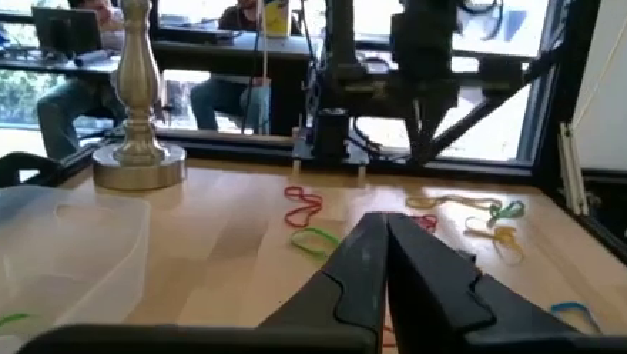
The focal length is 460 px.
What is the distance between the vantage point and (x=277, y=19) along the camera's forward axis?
1.225 m

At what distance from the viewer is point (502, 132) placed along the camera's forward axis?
79.3 cm

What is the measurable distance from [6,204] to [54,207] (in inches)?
3.85

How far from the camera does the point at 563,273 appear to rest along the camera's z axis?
49.6 cm

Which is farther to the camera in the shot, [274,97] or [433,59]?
[274,97]

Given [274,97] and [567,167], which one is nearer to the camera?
[567,167]

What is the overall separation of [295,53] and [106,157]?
0.555m

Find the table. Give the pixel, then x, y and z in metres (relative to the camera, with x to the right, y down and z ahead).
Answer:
(227, 234), at (-0.097, 0.065, 0.529)

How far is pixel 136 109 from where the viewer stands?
63.3 centimetres

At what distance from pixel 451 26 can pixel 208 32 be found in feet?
2.711

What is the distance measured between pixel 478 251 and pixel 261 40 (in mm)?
743

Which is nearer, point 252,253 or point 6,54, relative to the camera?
point 252,253

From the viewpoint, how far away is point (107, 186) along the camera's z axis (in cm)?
62.0

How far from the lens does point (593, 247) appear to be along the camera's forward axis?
0.563 metres

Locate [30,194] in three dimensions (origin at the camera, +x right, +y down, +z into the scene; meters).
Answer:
(-0.261, 0.016, 0.433)

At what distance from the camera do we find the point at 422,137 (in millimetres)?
459

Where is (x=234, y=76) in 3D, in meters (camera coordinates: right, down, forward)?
(-0.193, -0.248, 1.131)

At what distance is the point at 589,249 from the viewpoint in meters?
0.558
